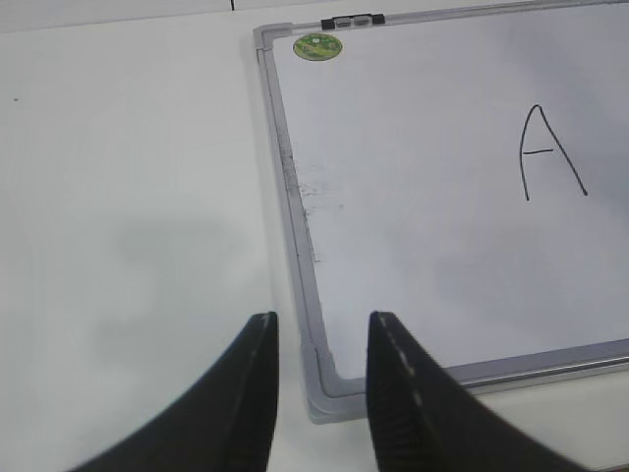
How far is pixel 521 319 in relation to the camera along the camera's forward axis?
0.344 m

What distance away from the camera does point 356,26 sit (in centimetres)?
58.2

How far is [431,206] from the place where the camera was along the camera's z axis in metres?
0.408

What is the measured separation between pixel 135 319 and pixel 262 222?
0.125 meters

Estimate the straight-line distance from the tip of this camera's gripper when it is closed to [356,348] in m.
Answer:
0.222

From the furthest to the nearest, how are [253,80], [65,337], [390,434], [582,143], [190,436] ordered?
[253,80] → [582,143] → [65,337] → [390,434] → [190,436]

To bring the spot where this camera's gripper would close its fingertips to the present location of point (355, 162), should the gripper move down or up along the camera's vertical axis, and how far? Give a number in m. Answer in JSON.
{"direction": "up", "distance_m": 0.088}

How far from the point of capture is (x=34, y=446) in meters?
0.304

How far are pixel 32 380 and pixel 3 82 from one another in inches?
14.54

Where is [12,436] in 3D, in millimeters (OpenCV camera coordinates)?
(-191, 137, 308)

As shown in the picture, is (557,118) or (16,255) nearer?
(16,255)

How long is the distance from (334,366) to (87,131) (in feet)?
1.133

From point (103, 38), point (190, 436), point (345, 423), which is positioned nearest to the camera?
point (190, 436)

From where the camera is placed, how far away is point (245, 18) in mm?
616

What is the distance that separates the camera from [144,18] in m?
0.619

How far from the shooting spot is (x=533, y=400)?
31.7 cm

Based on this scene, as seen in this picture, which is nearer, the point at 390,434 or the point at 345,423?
the point at 390,434

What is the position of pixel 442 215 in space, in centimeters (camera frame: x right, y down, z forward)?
(10.7, -0.3, 40.2)

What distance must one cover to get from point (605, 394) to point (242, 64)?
46.4 cm

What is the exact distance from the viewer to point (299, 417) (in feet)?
1.023

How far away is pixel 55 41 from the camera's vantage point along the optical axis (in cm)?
58.9

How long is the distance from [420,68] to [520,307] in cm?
29.1

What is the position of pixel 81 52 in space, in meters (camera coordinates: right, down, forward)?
(-0.275, -0.197, 0.575)

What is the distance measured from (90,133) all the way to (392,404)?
1.566 feet

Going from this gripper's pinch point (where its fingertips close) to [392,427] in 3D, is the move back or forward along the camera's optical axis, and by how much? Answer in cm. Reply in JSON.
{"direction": "back", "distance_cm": 2.9}

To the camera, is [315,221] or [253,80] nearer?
[315,221]

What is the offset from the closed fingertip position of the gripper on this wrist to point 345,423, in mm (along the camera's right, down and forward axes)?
(17, 94, 190)
